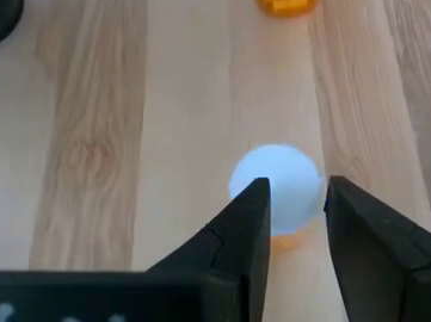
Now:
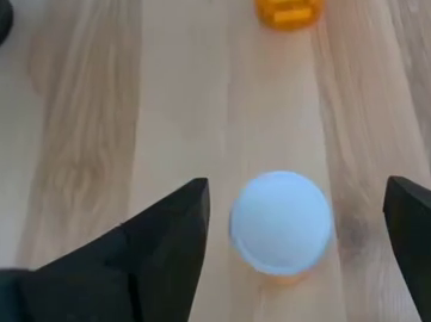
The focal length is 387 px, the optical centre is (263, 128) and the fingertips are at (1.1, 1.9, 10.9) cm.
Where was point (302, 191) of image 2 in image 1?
[295, 163]
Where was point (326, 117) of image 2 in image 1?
[321, 99]
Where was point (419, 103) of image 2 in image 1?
[409, 87]
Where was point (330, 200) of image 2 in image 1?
[323, 174]
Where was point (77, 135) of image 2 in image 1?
[87, 117]
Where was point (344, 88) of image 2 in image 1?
[338, 73]
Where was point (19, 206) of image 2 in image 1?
[35, 185]
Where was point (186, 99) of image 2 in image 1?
[190, 82]
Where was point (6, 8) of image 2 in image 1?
out of view
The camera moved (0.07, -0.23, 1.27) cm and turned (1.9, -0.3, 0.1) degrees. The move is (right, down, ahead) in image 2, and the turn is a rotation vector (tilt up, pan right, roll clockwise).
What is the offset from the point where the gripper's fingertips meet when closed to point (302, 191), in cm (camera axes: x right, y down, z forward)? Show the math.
In image 1: (295, 163)
Lens distortion: small
Without the rotation = (295, 163) rotated by (-1.9, 0.3, -0.1) degrees = (297, 176)
Shift in y = 176 - 191 = -15 px
Pixels from centre = 176 - 128 = 48 px
Depth = (focal length · move down - pixels from centre · move ahead) / shift = (387 · (-0.23) - 48 · 1.27) / (-15) = (-89.01 - 60.96) / (-15) = -149.97 / (-15) = 10.0 cm
Right of the camera = (x - centre x) · depth / focal length = (302 - 263) · 10.0 / 387 = 1.0 cm
Down from the camera = (y - centre y) · depth / focal length = (191 - 128) · 10.0 / 387 = 1.6 cm
Offset = (right, down, depth) - fingertips = (1.0, 1.6, 10.0) - (1.1, 1.9, 10.9) = (-0.1, -0.3, -0.9) cm
If I closed now, would that point be between the fingertips? yes
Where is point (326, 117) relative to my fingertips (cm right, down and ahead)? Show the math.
In image 1: (321, 99)
Lens distortion: small
Without the rotation = (321, 99) rotated by (-1.9, 0.3, -0.1) degrees = (323, 112)
Shift in y = 112 - 117 = -5 px, too small to triangulate
Depth by eye ≈ 18.1 cm
Right of the camera = (x - centre x) · depth / focal length = (326 - 263) · 18.1 / 387 = 2.9 cm
Down from the camera = (y - centre y) · depth / focal length = (117 - 128) · 18.1 / 387 = -0.5 cm
Offset = (right, down, depth) - fingertips = (2.9, -0.5, 18.1) - (1.1, 1.9, 10.9) = (1.8, -2.4, 7.2) cm
If I closed now, would that point be between the fingertips? no
